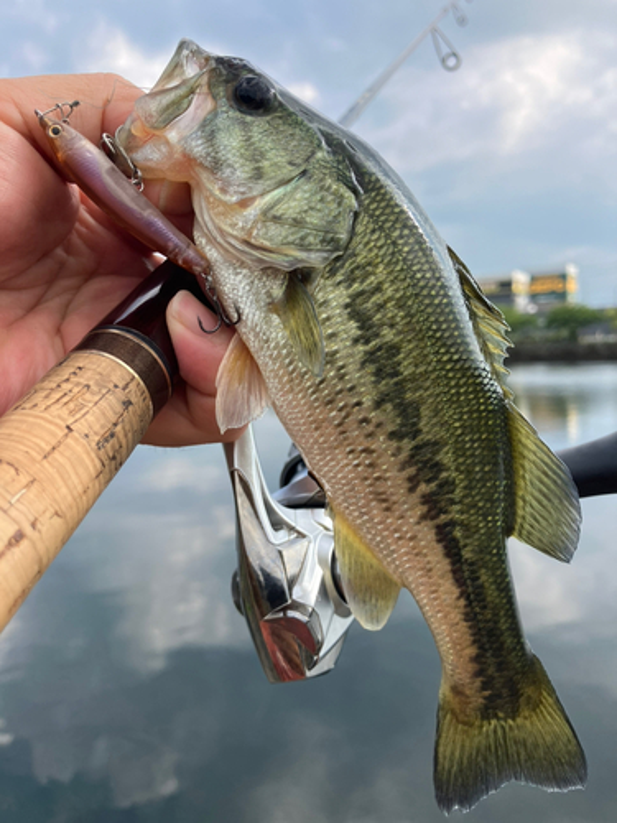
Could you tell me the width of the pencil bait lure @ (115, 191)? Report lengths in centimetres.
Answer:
1.3 cm
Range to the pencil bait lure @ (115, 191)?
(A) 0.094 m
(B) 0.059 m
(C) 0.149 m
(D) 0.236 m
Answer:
(D) 0.236 m
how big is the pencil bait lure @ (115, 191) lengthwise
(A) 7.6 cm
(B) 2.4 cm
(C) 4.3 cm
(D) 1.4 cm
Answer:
(A) 7.6 cm
